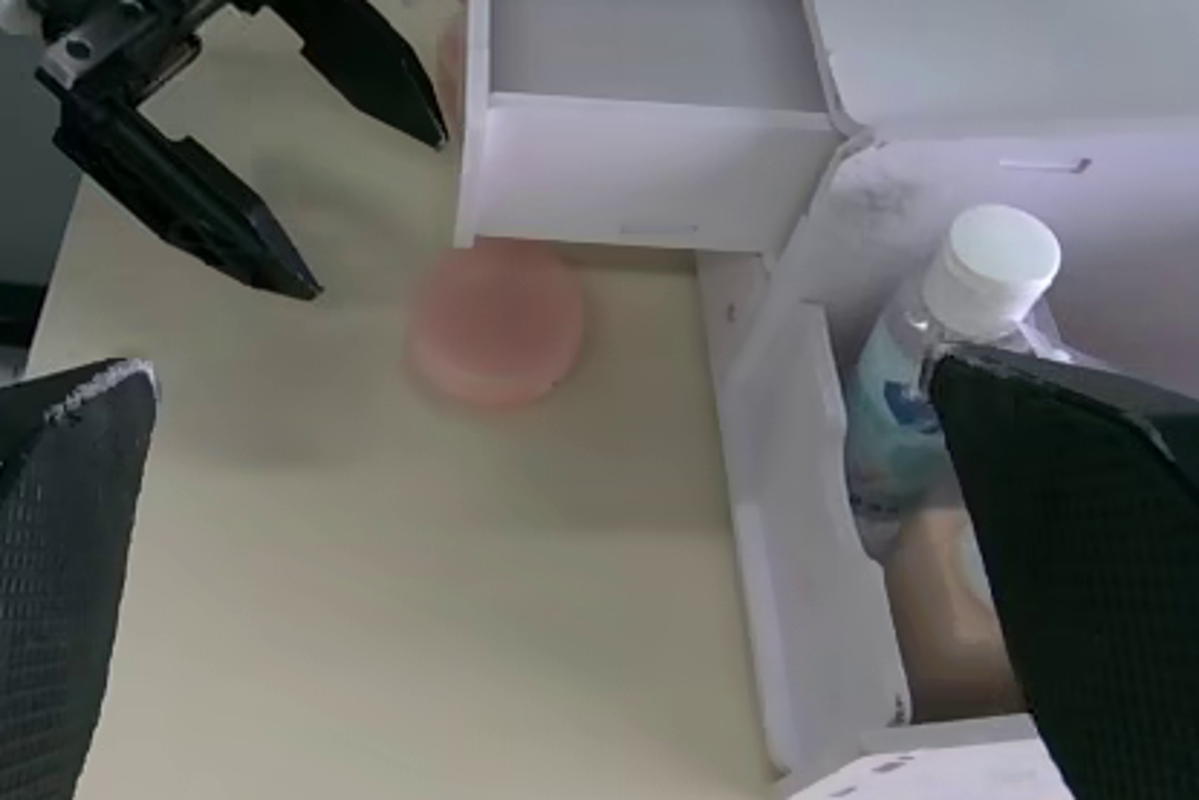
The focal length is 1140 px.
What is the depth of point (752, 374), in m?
0.315
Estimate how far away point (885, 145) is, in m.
0.242
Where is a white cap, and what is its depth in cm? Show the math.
Location: (992, 270)
Endpoints: (943, 247), (1036, 299)
Apparent size = √((1036 - 943)² + (299 - 247)²) = 107 px
Physical size ≈ 2.1 cm
Distance from the camera = focal length × physical size / apparent size = 1140 × 2.1 / 107 = 22.4 cm
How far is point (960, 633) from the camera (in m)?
0.239
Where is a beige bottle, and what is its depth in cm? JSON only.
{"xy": [951, 645], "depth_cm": 24.1}
